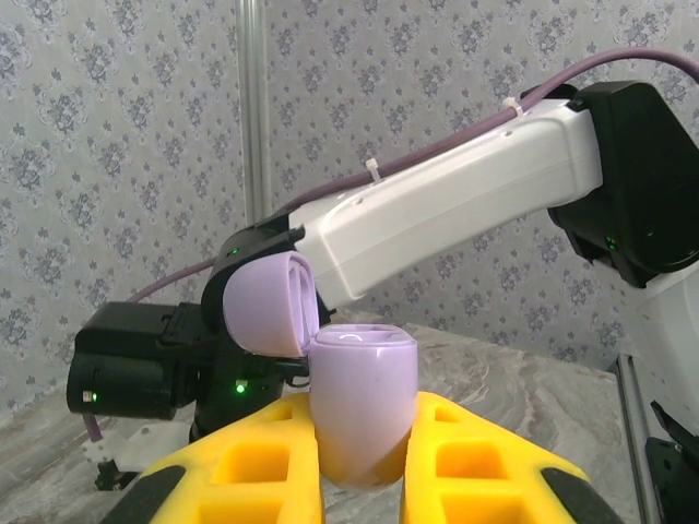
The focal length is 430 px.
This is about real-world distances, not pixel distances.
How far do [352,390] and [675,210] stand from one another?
260 millimetres

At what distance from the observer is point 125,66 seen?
62.4cm

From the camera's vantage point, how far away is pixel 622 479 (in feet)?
1.552

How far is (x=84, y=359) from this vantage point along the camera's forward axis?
0.818 feet

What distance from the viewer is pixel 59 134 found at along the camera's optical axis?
0.559 m

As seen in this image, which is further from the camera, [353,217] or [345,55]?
[345,55]

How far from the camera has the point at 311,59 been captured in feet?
2.619

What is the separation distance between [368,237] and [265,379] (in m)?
0.111

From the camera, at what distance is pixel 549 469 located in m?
0.061

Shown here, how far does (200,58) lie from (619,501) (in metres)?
0.875

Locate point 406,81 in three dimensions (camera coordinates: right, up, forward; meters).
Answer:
(0.090, 0.314, 0.738)

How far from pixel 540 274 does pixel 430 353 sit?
0.235m

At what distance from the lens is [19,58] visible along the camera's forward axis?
0.506 meters

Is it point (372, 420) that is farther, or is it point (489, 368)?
point (489, 368)

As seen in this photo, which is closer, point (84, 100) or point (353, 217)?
point (353, 217)

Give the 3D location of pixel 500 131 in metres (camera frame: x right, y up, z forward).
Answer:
(0.084, 0.075, 0.246)

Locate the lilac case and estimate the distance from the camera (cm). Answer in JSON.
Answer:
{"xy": [363, 407], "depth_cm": 7.2}

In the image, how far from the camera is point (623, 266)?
27.3cm
